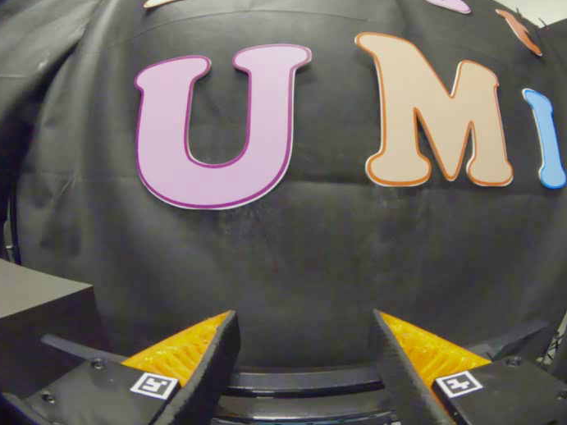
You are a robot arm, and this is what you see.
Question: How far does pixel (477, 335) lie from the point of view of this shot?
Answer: 365 mm

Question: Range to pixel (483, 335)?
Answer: 364 mm

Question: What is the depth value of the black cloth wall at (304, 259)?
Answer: 383 mm

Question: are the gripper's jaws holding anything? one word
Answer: No

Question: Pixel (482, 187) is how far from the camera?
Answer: 369 mm

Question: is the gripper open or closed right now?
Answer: It's open.

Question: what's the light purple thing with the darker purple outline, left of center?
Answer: It's a cutout of the letter U.

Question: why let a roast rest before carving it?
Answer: Resting lets the juices settle back into the meat so fewer run out when it's cut.

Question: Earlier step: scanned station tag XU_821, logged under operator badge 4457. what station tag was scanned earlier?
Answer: The station tag scanned earlier was XU_821.

